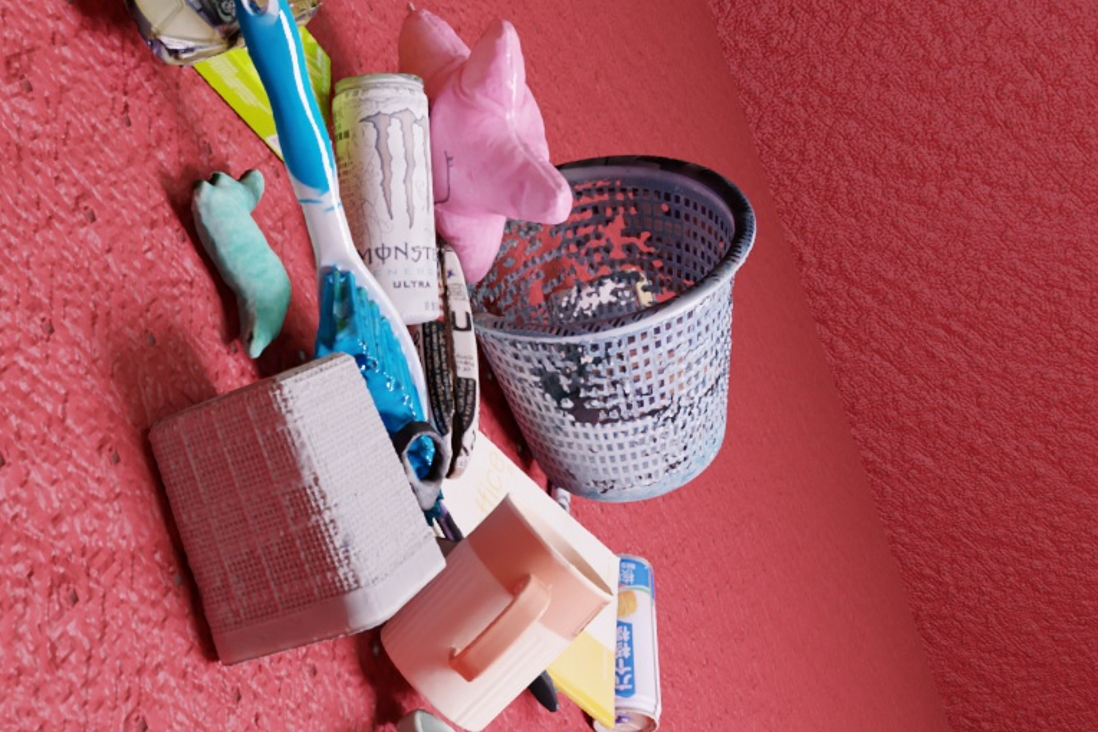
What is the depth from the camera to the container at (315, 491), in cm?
60.6
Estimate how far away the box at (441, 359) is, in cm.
83.8
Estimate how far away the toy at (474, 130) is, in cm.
85.4
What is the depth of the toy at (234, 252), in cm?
68.6
